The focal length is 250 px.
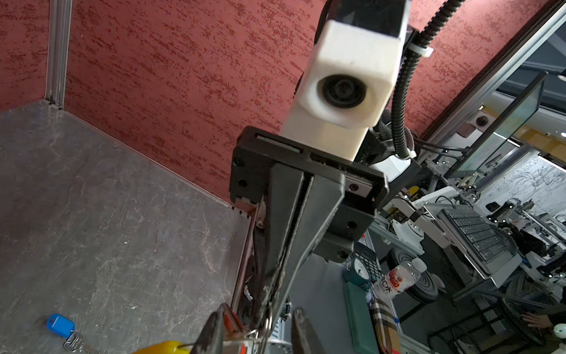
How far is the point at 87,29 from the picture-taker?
63.3cm

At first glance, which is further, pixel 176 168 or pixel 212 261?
pixel 176 168

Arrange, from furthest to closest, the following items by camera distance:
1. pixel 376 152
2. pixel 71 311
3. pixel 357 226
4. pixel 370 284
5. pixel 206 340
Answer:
1. pixel 370 284
2. pixel 71 311
3. pixel 376 152
4. pixel 357 226
5. pixel 206 340

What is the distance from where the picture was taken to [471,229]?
0.640m

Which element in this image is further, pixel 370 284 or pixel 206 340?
pixel 370 284

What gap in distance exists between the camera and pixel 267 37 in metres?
0.634

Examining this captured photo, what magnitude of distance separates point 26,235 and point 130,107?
0.443 m

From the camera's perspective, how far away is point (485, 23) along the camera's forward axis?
61.8 cm

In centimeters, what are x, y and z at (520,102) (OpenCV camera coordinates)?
(44.1, -12.9, 51.4)

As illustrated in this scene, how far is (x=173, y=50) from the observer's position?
25.74 inches

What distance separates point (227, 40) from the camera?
2.098ft

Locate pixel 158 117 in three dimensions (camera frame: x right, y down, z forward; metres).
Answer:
(-0.396, -0.176, 0.745)

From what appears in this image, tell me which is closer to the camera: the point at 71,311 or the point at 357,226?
the point at 357,226

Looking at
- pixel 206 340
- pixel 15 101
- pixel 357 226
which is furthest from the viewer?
pixel 15 101

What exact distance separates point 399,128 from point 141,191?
2.143 ft

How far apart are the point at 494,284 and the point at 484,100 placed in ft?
1.339

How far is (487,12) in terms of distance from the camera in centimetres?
60.8

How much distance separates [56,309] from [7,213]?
213mm

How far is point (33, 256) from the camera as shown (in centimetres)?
39.8

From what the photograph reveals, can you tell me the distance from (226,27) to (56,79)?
543 millimetres

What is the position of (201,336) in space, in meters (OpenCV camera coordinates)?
(-0.026, 0.048, 0.076)

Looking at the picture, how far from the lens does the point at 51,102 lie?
69.3cm

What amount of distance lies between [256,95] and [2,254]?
62.5 cm
